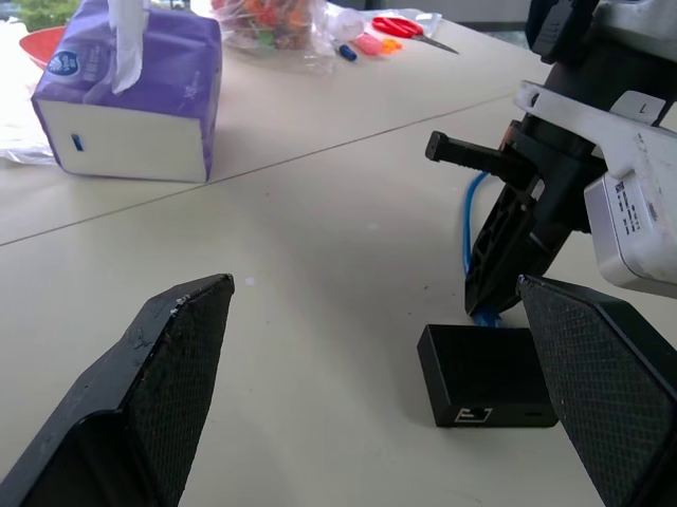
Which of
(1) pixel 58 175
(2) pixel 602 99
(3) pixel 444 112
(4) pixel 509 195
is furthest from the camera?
(3) pixel 444 112

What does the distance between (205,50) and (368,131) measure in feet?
0.494

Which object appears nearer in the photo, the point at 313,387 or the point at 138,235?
the point at 313,387

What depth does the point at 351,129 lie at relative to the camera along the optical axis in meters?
0.368

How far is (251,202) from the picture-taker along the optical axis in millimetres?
270

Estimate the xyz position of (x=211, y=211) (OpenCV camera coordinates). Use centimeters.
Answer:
(-7.8, -2.7, 25.7)

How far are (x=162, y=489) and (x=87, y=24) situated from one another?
300mm

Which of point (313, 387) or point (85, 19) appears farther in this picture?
point (85, 19)

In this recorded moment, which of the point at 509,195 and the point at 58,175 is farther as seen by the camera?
the point at 58,175

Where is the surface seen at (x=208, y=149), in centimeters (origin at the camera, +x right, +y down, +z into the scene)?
(-8.4, -7.0, 27.2)

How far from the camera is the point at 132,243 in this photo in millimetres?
228

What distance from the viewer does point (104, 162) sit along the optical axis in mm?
259

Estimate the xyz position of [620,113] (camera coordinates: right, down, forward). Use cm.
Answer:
(10.5, -5.3, 15.3)

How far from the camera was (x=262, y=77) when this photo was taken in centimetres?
41.8

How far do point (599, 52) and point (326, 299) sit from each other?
155 millimetres

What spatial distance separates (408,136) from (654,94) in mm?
236

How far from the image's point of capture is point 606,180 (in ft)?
0.437

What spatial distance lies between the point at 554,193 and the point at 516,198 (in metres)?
0.026

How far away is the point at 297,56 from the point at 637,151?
0.418 metres

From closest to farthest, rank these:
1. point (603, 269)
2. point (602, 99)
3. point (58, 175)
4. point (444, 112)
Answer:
point (603, 269) < point (602, 99) < point (58, 175) < point (444, 112)

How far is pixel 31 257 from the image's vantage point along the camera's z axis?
0.210 metres

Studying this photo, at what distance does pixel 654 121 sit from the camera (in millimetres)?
155

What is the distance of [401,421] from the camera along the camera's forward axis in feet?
0.560
